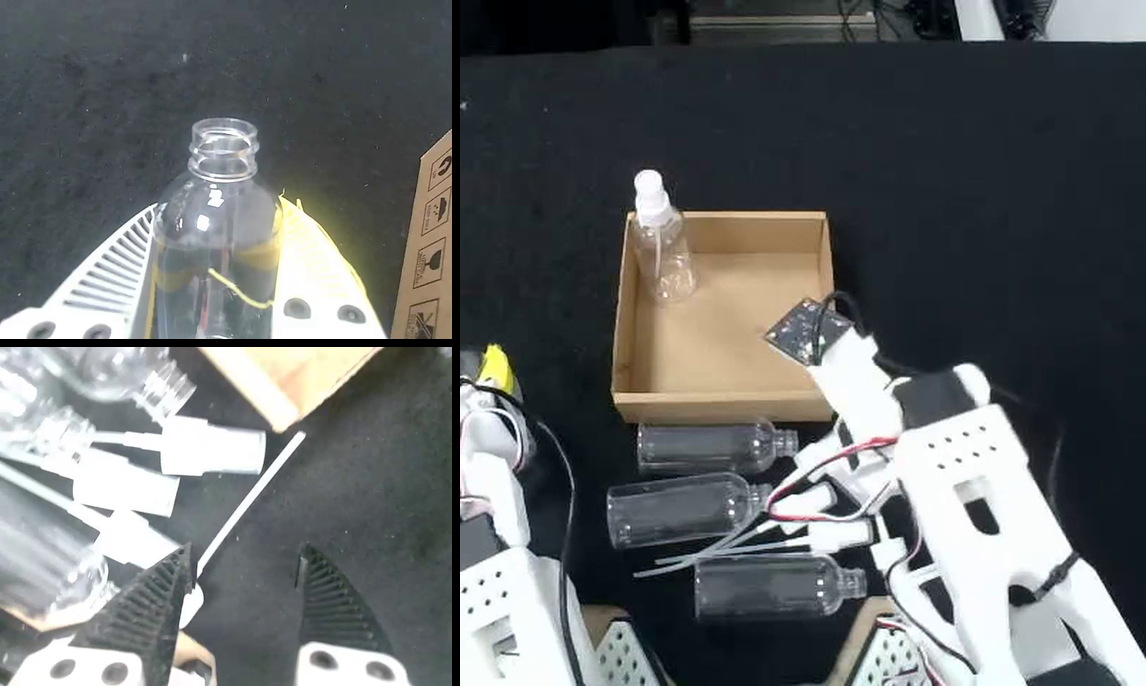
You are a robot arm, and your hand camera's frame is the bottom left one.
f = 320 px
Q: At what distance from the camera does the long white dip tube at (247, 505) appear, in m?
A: About 0.158m from the camera.
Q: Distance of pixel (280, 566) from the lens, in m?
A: It's roughly 0.171m from the lens.
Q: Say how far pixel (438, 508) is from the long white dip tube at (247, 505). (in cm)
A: I'd say 9.2cm.
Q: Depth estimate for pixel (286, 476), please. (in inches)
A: Looks like 6.0in.
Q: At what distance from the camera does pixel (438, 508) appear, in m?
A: Pixel (438, 508) sits about 0.156m away.
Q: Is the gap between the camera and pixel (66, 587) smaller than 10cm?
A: No.
